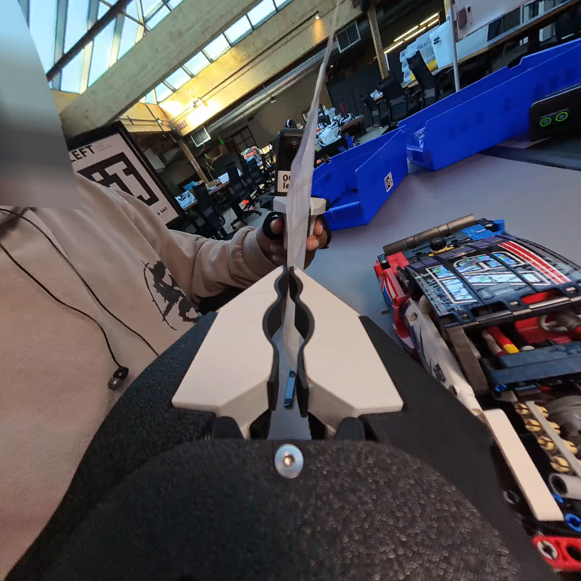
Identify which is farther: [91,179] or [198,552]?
[91,179]

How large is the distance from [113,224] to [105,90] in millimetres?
5882

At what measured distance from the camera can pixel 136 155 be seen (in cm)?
73.0

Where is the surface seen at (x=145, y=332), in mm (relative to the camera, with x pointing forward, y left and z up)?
(311, 185, -53)

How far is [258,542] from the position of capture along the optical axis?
4.0 cm

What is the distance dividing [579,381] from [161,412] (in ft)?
0.60

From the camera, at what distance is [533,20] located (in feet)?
6.85

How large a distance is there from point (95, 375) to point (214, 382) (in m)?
0.25

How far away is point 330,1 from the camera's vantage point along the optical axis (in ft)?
16.39

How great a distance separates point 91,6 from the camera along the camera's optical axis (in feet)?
13.35

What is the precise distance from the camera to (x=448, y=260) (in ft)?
0.60

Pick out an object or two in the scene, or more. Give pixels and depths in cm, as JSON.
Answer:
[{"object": "car", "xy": [487, 298], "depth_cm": 13.8}]

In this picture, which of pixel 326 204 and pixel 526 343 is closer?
pixel 526 343

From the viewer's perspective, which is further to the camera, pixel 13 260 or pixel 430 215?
pixel 430 215

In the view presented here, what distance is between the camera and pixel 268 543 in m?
0.04

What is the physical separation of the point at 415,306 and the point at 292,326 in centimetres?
10.1

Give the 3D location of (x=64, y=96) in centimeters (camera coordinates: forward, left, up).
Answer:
(453.7, 419.9, 361.9)

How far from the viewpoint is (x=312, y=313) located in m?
0.10
